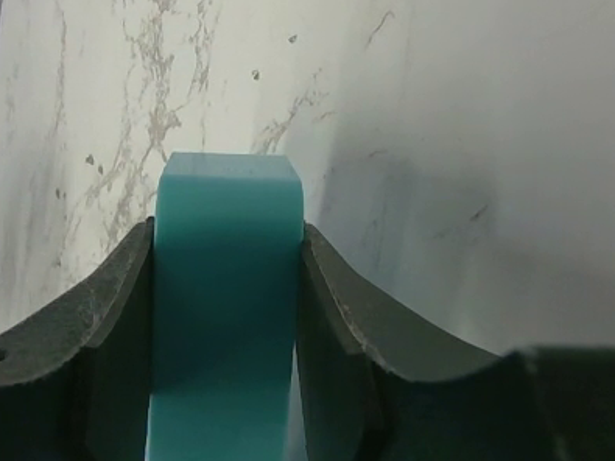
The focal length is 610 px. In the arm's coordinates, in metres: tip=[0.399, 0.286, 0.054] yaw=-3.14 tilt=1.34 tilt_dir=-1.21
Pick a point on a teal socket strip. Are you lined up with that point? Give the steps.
Teal socket strip: at (229, 211)
Spot straight below the gripper: (354, 247)
Offset right in the image ≈ 0.021 m (measured parallel to the ground, though from here the point appears left of the landing spot)
Offset up in the image ≈ 0.001 m
Image right, in the arm's axes = (cos(yaw), sin(yaw)) = (cos(-3.14), sin(-3.14)) = (-1.000, -0.002)
Image up, in the arm's axes = (-sin(yaw), cos(yaw)) = (0.002, -1.000)
Move = offset right · image right + offset up · image up = 0.021 · (-1.000, -0.002) + 0.001 · (0.002, -1.000) = (-0.021, -0.001) m
New position = tip + move = (0.399, 0.286) + (-0.021, -0.001) = (0.378, 0.285) m
Length of the move = √((-0.021)² + (-0.001)²) = 0.021 m
Lined up (within 0.02 m)? 0.021 ≥ 0.02, so no
